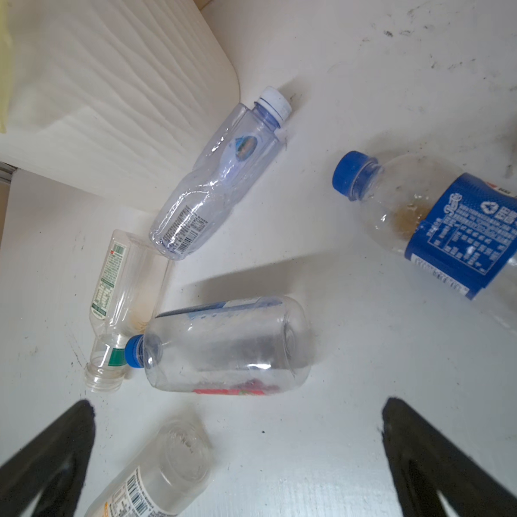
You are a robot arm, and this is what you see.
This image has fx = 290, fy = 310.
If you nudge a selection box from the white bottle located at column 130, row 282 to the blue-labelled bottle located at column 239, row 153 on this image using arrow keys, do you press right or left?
right
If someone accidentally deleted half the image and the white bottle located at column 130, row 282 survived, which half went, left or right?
right
